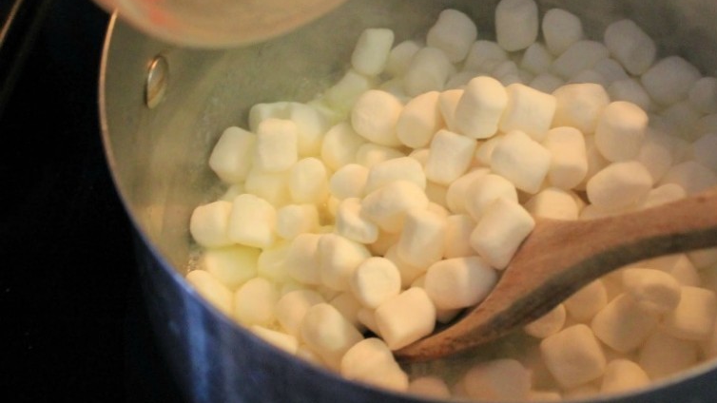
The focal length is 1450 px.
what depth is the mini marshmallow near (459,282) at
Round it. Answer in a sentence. The camera sees the mini marshmallow near (459,282) at a depth of 30 cm.
